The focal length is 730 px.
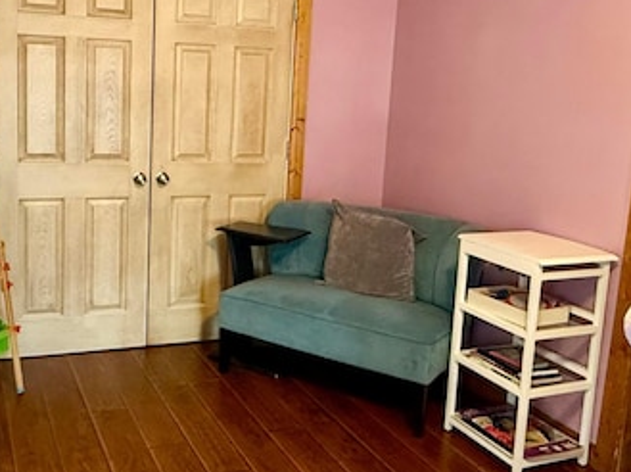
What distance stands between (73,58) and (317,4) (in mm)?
1304

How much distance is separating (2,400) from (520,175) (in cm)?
240

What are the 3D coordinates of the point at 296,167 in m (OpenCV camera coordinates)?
(-0.11, -0.37, 3.89)

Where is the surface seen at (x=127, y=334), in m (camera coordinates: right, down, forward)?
(-0.97, 0.51, 3.67)

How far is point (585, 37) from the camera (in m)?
2.87

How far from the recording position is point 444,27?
362 cm

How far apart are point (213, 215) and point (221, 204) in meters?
0.07

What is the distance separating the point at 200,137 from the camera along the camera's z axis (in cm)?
363

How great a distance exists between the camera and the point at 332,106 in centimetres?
393

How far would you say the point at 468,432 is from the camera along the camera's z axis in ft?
9.91

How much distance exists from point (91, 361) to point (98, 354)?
104 mm

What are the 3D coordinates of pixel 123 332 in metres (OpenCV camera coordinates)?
(-0.99, 0.49, 3.66)

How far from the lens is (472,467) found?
9.32 feet

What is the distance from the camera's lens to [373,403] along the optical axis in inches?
130

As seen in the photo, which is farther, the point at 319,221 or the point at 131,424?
the point at 319,221

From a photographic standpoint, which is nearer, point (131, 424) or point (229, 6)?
point (131, 424)

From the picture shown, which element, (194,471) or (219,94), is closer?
(194,471)

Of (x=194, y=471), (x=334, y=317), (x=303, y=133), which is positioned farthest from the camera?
(x=303, y=133)

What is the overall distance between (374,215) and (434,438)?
1.02 m

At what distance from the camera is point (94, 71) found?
131 inches

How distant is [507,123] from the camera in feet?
10.7

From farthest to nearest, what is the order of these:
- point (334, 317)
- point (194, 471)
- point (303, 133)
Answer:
point (303, 133) → point (334, 317) → point (194, 471)

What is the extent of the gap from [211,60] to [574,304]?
1994 mm
